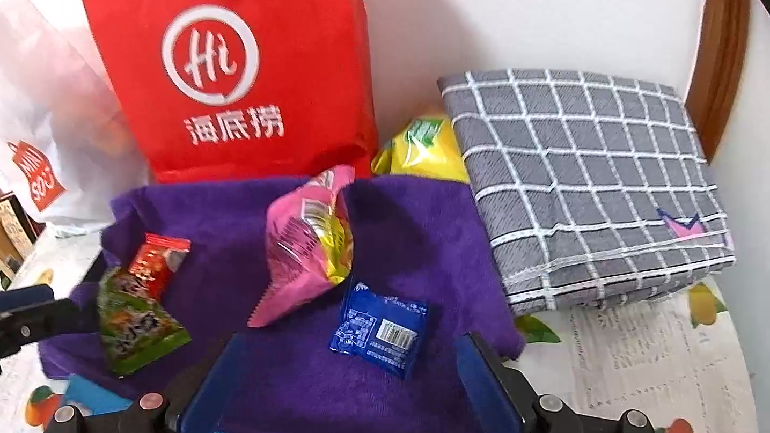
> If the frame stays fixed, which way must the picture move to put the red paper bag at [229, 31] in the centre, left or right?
Right
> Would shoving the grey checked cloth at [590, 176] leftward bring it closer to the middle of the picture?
Yes
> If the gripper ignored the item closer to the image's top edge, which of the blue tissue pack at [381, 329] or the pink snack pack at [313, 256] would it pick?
The blue tissue pack
